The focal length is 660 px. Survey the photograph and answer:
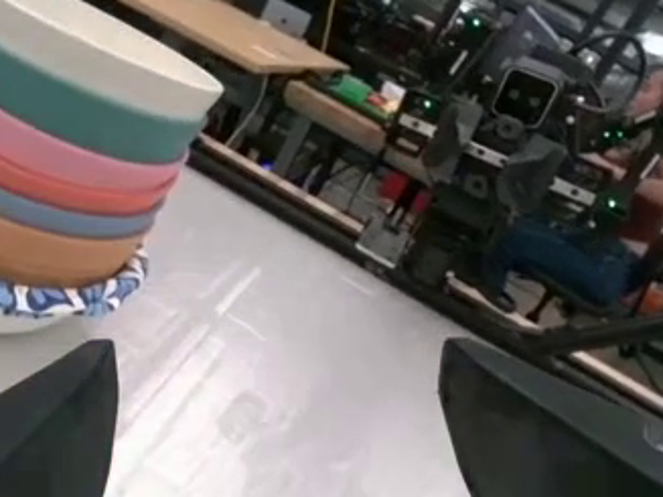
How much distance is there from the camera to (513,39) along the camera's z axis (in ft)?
2.114

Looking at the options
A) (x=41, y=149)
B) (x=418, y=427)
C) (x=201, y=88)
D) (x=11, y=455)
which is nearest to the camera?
(x=11, y=455)

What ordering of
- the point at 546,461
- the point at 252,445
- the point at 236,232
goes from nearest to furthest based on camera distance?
1. the point at 546,461
2. the point at 252,445
3. the point at 236,232

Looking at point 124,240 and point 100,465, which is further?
point 124,240

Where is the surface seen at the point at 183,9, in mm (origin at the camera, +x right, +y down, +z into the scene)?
(-535, -864, 2317)

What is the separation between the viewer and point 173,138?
1.064 feet

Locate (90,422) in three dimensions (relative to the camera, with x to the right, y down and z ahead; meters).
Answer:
(-0.033, 0.024, 0.085)

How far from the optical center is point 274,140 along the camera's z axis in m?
2.794

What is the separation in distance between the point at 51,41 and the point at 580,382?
728 mm

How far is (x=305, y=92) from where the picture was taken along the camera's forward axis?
2298mm

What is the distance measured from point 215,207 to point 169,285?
23.5cm

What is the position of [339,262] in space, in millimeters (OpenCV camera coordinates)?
(6, 17, 789)

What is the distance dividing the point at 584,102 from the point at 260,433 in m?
0.418

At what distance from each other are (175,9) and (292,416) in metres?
2.076

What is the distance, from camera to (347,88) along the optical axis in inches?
101.47

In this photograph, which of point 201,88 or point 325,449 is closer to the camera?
point 201,88

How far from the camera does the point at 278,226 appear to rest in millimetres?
790

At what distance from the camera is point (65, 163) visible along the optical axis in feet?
0.949

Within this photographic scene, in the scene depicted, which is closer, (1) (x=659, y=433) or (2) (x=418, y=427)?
(1) (x=659, y=433)

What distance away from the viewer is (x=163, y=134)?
0.313m

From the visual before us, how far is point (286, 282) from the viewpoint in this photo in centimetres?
65.0

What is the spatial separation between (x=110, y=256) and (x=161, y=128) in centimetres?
8.4

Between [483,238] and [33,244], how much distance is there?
0.556 metres
